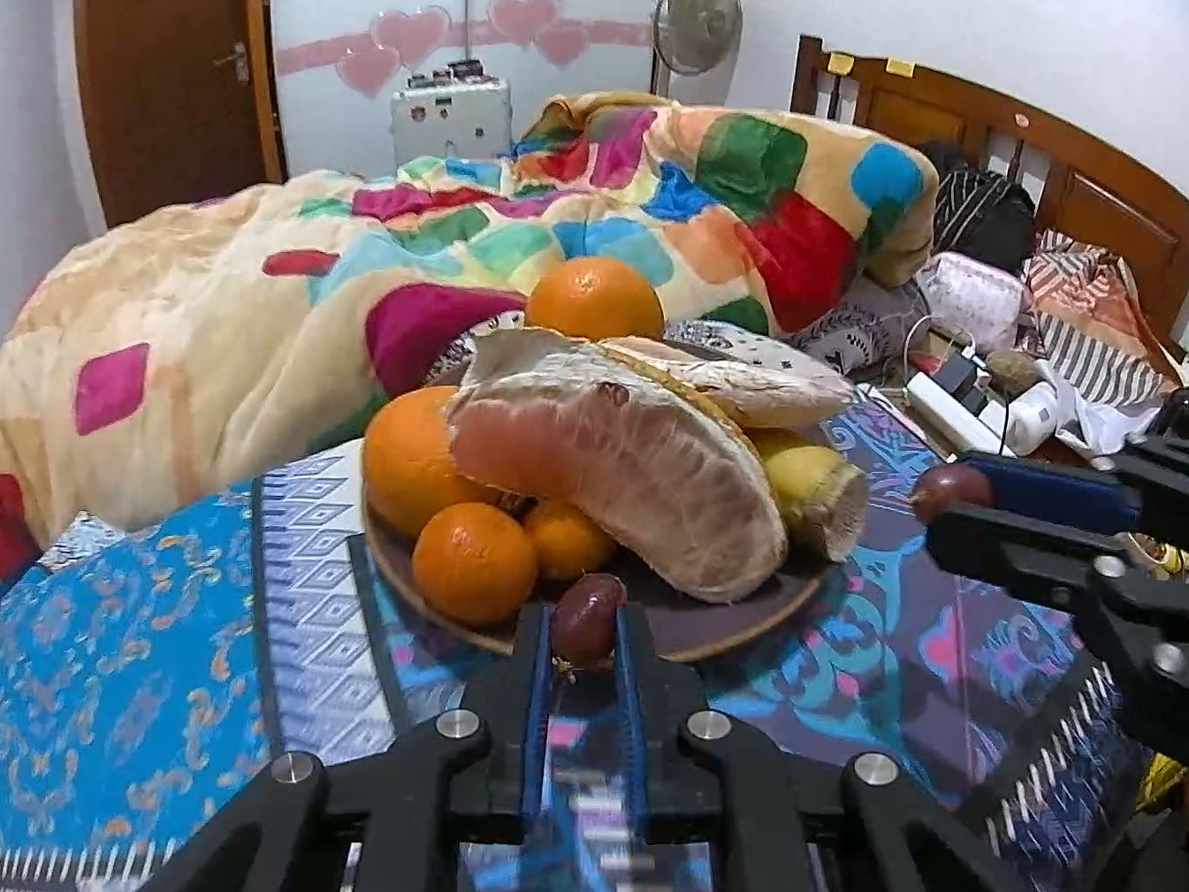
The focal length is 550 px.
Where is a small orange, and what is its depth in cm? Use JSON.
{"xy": [586, 297], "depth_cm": 22.6}
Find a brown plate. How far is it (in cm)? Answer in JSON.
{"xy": [689, 628], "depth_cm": 16.2}
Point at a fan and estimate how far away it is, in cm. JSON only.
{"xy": [689, 22], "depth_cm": 119.9}
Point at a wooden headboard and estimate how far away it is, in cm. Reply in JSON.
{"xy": [945, 110], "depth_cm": 86.8}
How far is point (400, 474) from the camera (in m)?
0.171
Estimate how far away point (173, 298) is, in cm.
42.0
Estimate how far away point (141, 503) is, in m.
0.331
